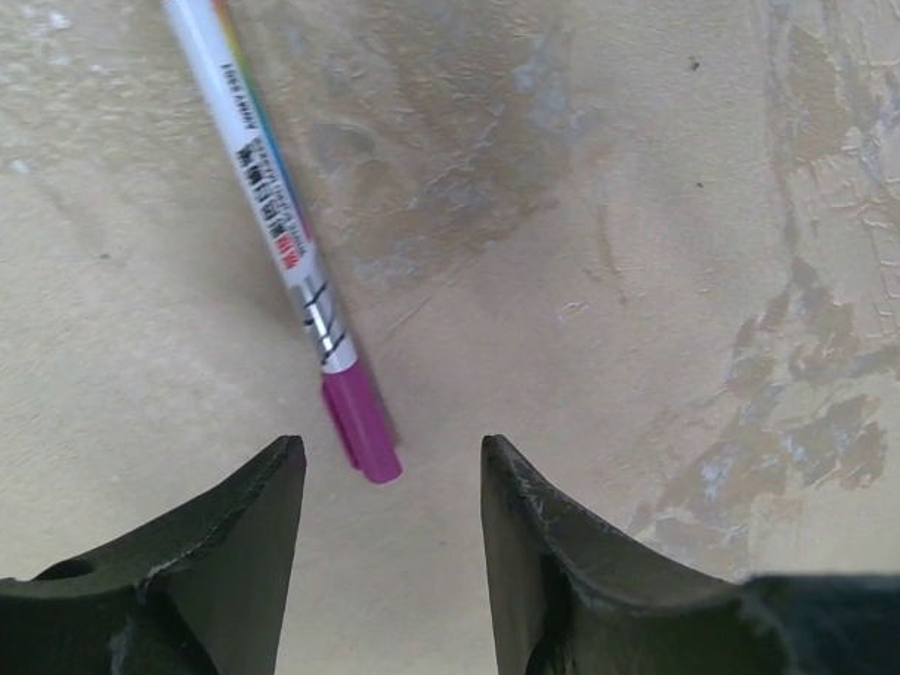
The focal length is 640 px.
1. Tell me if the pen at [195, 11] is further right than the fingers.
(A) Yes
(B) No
B
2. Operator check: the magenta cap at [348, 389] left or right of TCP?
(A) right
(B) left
B
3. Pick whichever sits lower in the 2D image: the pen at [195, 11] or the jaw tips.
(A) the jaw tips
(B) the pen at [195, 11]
A
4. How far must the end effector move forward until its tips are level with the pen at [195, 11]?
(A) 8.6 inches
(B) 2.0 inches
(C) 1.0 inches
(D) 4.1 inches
B
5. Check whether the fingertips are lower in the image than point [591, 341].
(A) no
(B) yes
B
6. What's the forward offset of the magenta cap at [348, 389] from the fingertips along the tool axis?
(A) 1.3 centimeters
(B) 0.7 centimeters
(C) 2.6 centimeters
C
